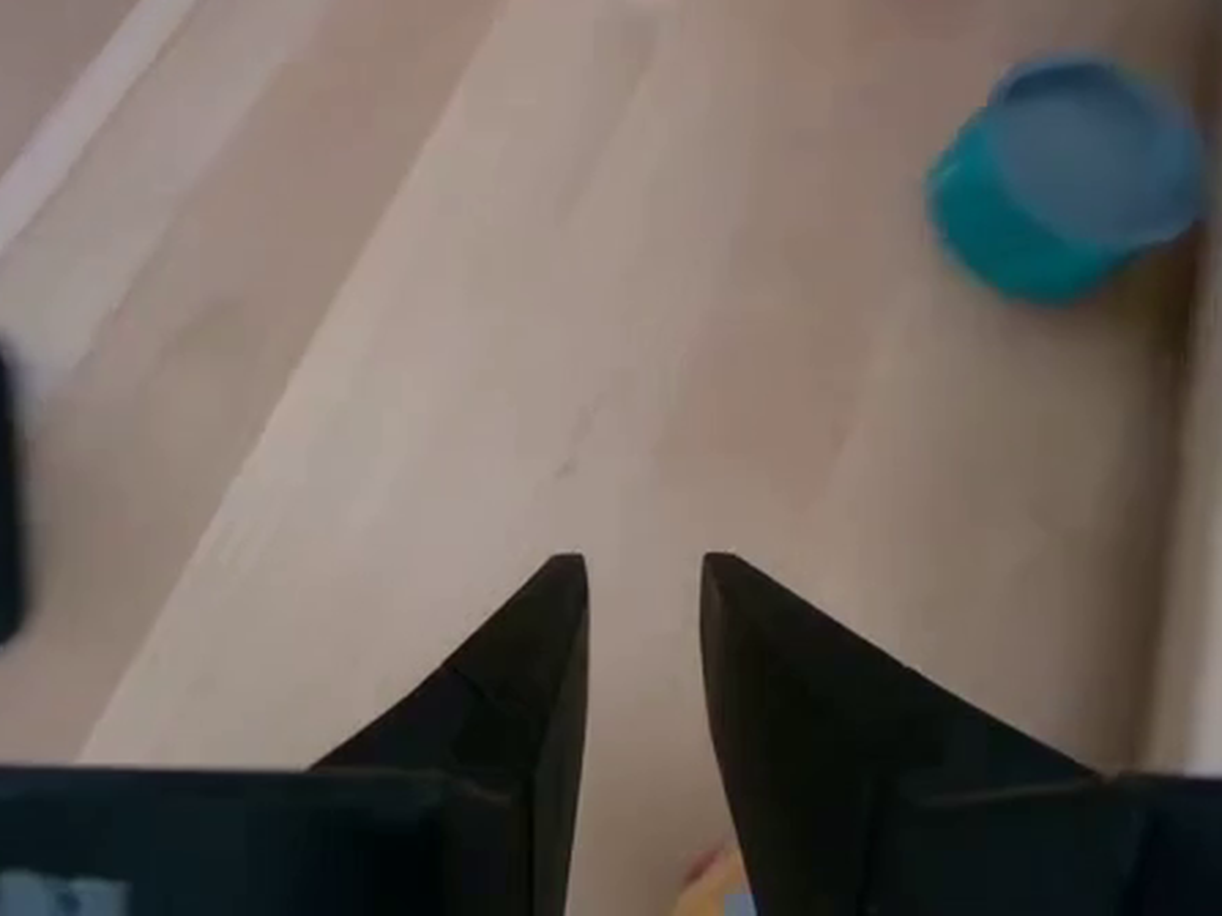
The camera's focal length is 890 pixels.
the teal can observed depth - 24.5 cm.
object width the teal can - 7.2 cm.
